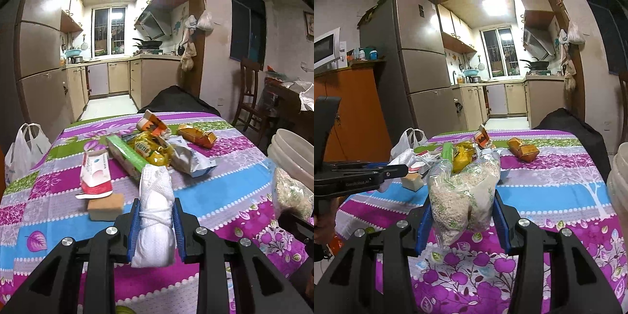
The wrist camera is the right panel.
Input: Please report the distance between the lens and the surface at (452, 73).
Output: 2.385 meters
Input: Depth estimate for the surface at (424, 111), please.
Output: 0.999 meters
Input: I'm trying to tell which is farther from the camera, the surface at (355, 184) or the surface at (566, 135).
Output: The surface at (566, 135)
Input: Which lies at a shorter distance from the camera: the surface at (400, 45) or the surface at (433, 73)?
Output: The surface at (400, 45)
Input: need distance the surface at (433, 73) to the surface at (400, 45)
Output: 0.387 meters
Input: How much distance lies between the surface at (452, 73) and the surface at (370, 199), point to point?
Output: 2.662 meters
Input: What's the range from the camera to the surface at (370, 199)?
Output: 0.279 meters
